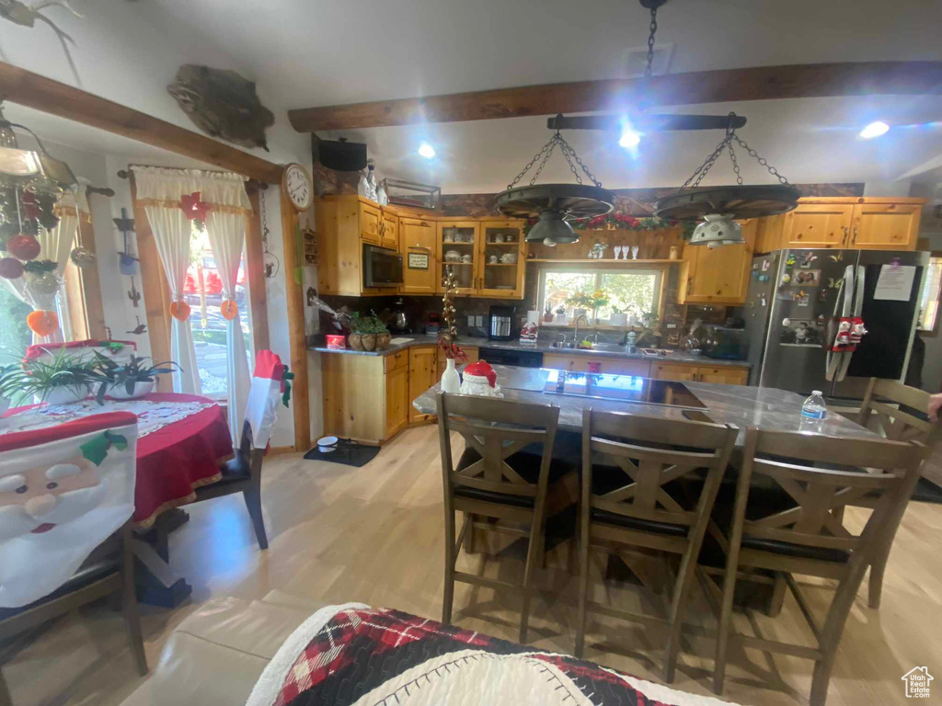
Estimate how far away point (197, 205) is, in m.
2.67
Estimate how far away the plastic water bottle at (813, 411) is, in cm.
183.1
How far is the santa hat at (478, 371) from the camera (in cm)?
181.6
